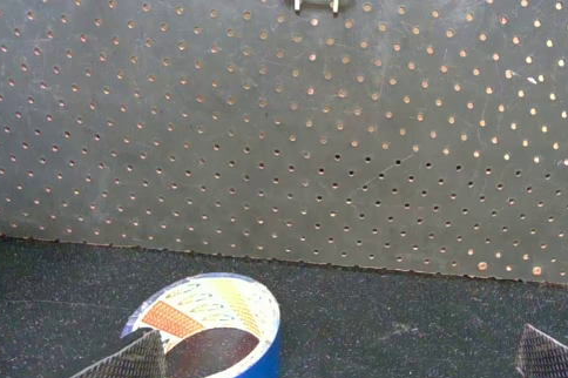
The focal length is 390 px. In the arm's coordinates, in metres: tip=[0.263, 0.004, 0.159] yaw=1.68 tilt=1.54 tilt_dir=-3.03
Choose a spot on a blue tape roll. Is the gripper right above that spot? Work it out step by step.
Blue tape roll: pixel (209, 341)
Where the gripper would land: below the picture
Offset right in the picture ≈ -0.088 m
Offset up in the picture ≈ 0.122 m
Picture right, in the arm's axes = (cos(yaw), sin(yaw)) = (cos(1.68), sin(1.68)) = (-0.109, 0.994)
Picture up, in the arm's axes = (-sin(yaw), cos(yaw)) = (-0.994, -0.109)
Move = offset right × picture right + offset up × picture up = -0.088 × (-0.109, 0.994) + 0.122 × (-0.994, -0.109) = (-0.112, -0.101) m
Target = tip + move = (0.263, 0.004) + (-0.112, -0.101) = (0.151, -0.097) m
Length of the move = √((-0.112)² + (-0.101)²) = 0.151 m
Lined up (within 0.02 m)? 0.151 ≥ 0.02, so no
